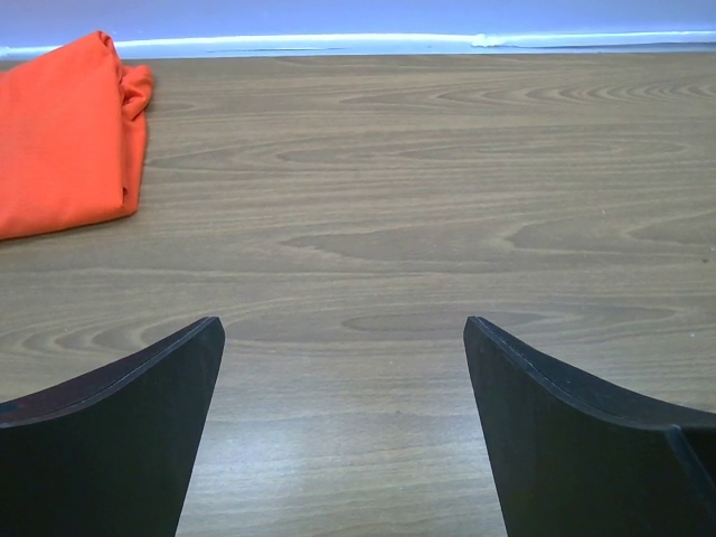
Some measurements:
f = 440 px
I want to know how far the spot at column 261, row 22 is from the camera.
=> 47.3 centimetres, roughly.
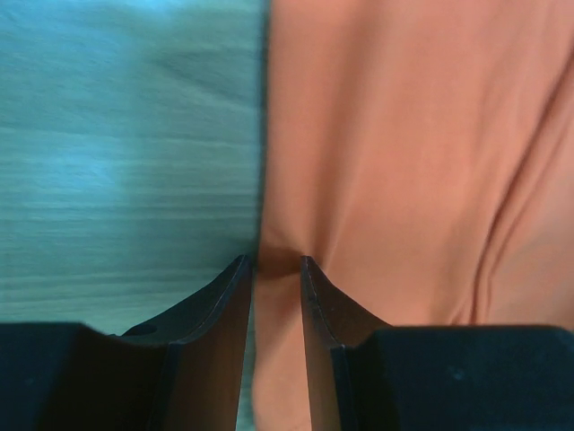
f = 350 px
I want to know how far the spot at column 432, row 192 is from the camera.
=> 16.3 centimetres, roughly.
